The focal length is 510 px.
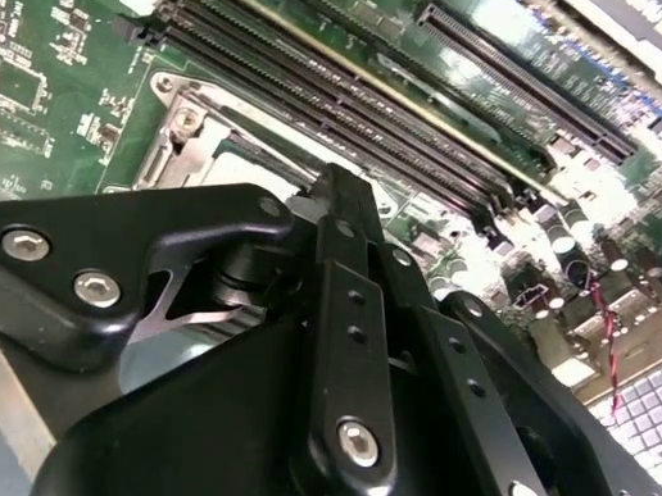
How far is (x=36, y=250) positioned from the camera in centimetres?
7.0

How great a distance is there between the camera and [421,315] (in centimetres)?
9.8

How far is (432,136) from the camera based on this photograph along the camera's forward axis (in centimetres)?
18.0

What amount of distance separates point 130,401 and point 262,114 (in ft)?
0.43

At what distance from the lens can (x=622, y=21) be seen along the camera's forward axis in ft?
0.30

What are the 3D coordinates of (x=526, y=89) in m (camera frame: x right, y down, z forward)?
(0.061, -0.050, 0.161)

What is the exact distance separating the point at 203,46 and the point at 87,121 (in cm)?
5.7

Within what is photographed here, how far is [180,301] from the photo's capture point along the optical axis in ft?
0.34

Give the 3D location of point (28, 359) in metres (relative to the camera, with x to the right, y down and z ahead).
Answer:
(-0.041, 0.015, 0.068)

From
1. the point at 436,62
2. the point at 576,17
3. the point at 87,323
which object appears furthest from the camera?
the point at 436,62

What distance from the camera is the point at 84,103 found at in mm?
176

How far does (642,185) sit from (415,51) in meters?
0.10

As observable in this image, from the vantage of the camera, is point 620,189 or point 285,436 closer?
point 285,436

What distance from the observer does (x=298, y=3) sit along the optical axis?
14.2cm

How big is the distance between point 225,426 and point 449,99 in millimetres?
129

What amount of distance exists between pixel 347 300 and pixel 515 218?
0.12m

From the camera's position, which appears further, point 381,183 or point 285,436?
point 381,183

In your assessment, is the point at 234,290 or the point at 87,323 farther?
the point at 234,290

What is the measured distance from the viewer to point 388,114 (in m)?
0.18

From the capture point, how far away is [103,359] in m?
0.07

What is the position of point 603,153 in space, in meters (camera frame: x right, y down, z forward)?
(0.092, -0.032, 0.175)

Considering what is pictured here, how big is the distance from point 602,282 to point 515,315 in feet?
0.13

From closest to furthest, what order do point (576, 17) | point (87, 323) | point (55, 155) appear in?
1. point (87, 323)
2. point (576, 17)
3. point (55, 155)
